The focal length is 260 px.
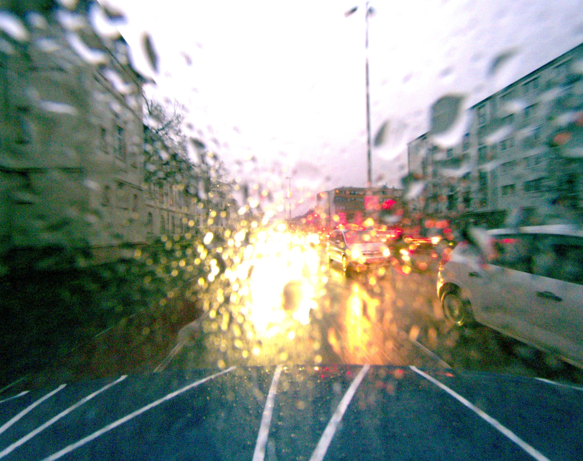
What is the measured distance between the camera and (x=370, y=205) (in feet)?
47.8

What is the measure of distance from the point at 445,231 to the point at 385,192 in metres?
28.4

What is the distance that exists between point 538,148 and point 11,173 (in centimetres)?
4422

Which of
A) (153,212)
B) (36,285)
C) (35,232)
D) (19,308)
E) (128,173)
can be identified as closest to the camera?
(19,308)

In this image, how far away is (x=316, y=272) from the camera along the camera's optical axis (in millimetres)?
10268

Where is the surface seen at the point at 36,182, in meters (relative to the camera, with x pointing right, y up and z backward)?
(-12.24, 2.32, -11.99)

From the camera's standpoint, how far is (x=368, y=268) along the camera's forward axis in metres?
9.74

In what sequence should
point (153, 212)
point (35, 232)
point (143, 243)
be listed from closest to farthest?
point (35, 232) < point (143, 243) < point (153, 212)

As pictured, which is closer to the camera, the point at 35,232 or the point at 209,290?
the point at 209,290

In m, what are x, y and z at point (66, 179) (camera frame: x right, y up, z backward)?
(-10.88, 2.43, -12.15)

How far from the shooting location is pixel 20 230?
468 inches

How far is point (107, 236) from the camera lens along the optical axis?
13572 mm

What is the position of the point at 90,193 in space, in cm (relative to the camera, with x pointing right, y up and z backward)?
(-987, 179, -1233)

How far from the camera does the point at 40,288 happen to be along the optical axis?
7862mm

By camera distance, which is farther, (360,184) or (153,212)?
(153,212)

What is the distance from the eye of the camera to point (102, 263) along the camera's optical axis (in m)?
13.1

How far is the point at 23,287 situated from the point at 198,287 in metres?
5.67

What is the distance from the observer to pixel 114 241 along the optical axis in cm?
1430

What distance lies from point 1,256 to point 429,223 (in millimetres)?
51525

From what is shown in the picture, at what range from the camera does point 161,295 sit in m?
7.29

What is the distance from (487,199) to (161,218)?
38436 mm

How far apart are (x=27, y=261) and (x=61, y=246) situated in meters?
1.67
